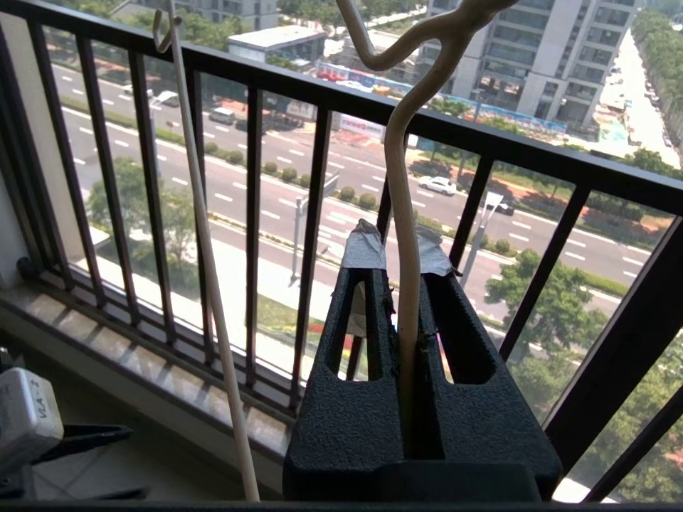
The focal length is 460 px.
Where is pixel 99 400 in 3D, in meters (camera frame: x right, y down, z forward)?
(-0.757, 0.453, 1.452)

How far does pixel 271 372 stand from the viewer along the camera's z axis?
120.4cm

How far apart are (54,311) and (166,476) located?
0.621 meters

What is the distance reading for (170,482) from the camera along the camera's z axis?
4.241 feet

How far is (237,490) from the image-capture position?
1.273 m

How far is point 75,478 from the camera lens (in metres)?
1.289

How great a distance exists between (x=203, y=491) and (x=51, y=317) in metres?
0.712

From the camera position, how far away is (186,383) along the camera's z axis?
127.5 cm

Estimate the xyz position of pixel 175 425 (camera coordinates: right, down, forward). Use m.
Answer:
(-0.487, 0.502, 1.363)

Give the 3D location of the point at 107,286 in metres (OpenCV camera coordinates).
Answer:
(-0.722, 0.094, 1.440)

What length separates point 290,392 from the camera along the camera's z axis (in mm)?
1160

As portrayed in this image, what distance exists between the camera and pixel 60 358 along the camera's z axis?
1.500 meters

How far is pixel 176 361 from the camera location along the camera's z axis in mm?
1305

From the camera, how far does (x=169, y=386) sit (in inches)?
49.90
